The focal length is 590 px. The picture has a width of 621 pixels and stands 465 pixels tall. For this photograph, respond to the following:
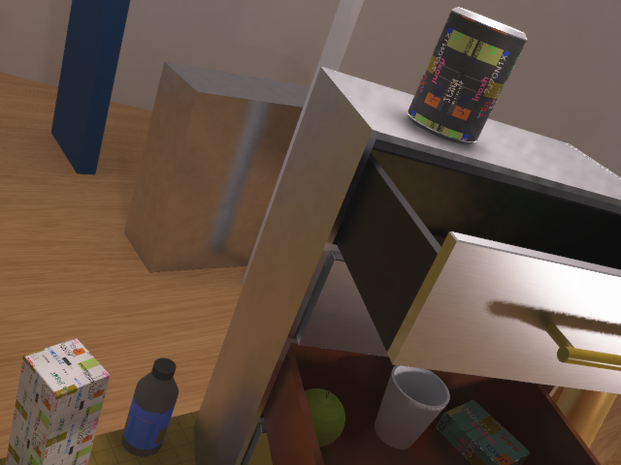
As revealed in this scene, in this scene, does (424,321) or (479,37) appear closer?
(424,321)

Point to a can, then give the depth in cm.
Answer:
(465, 76), 53.1 cm

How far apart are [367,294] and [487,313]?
4.01 inches

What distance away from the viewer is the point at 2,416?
1.58 metres

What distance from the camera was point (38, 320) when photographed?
1931mm

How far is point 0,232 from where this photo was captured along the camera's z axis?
89.31 inches

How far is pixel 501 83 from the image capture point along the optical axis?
1.782 feet

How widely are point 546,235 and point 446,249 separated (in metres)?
0.32

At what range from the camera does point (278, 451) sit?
1.922 ft

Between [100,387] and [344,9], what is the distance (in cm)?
164.9

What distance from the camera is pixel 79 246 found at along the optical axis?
7.744 feet

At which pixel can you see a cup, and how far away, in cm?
[404,411], 64.1 cm

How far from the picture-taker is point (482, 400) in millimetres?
768

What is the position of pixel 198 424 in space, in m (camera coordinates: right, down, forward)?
(-0.167, 0.287, 0.880)

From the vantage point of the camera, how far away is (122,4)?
2550 millimetres

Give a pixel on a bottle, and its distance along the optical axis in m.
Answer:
(150, 410), 0.790 m

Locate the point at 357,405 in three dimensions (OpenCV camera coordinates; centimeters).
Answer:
(5.7, 20.9, 71.3)

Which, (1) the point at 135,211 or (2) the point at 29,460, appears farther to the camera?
(1) the point at 135,211

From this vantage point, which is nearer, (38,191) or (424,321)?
(424,321)

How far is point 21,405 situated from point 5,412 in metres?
1.06
